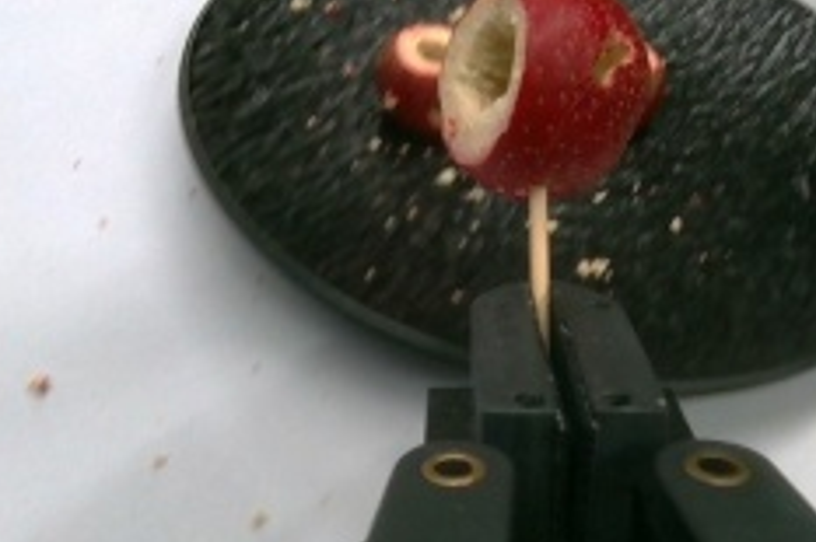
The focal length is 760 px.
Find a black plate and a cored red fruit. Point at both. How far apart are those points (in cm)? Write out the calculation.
Black plate: pixel (754, 232), depth: about 20.1 cm
Cored red fruit: pixel (548, 54), depth: about 8.5 cm
Difference in the image plane: about 6.8 cm
Depth difference = 20.1 - 8.5 = 11.6 cm
Total distance = sqrt(difference in the image plane^2 + depth difference^2) = sqrt(6.8^2 + 11.6^2) = 13.4 cm
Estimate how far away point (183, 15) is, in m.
0.25
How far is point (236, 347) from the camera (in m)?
0.17
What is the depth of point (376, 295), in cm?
15.9
